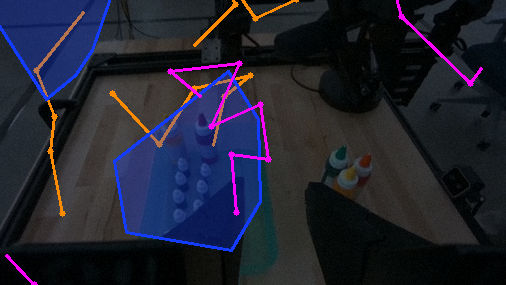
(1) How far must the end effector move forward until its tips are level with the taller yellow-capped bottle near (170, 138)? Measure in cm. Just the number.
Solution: 31.4
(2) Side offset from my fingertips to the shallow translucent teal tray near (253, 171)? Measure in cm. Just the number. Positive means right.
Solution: -1.5
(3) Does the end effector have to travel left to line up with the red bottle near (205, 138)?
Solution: Yes.
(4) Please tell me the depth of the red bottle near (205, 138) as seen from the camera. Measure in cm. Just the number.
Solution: 44.2
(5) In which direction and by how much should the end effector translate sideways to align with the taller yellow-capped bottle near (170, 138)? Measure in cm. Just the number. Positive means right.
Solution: -15.5
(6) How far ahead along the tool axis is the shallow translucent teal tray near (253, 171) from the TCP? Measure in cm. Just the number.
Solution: 34.6
